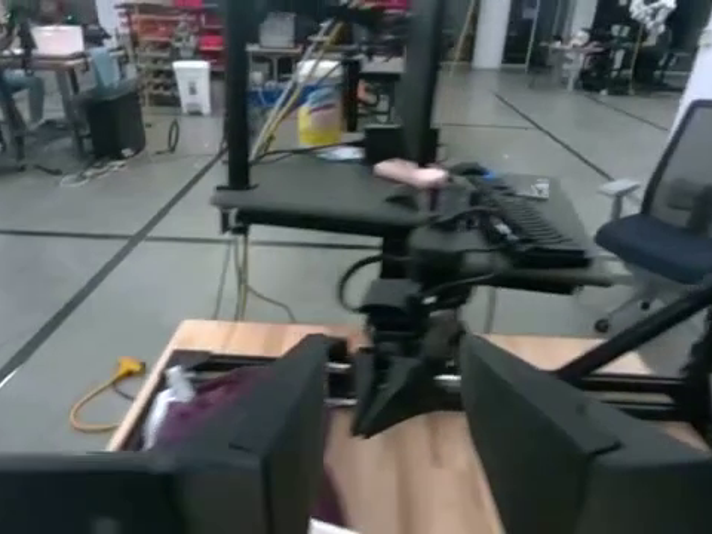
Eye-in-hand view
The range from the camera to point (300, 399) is 7.4 cm.
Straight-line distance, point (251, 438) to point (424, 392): 39.0 cm.
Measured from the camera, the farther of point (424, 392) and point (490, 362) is point (424, 392).
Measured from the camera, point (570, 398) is 7.4 cm away.
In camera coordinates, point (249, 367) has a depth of 73.6 cm.
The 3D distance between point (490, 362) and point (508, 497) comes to 2.4 cm.
